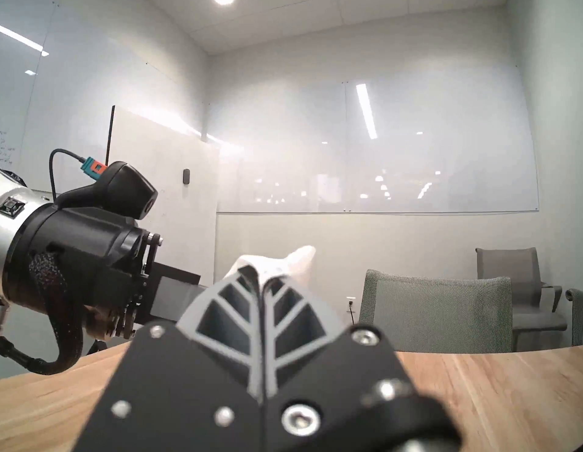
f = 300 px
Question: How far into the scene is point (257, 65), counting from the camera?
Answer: around 2.92 m

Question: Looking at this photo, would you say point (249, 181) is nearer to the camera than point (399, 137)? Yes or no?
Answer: no

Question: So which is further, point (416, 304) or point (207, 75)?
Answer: point (207, 75)

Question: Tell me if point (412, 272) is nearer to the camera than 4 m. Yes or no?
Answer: yes

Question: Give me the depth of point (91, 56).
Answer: around 1.69 m

